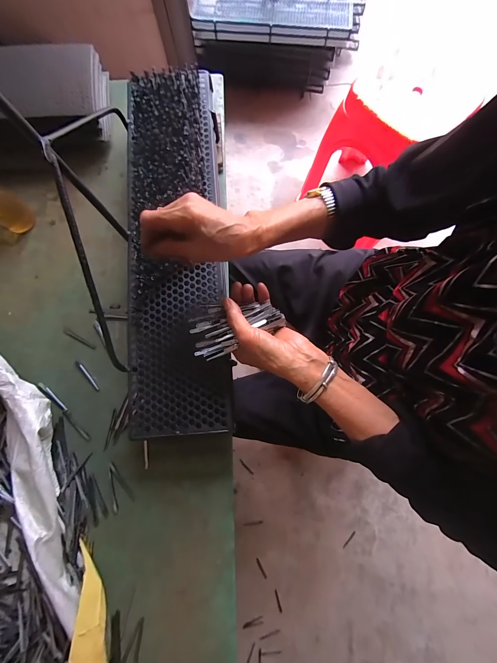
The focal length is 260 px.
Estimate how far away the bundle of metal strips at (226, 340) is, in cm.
33.7
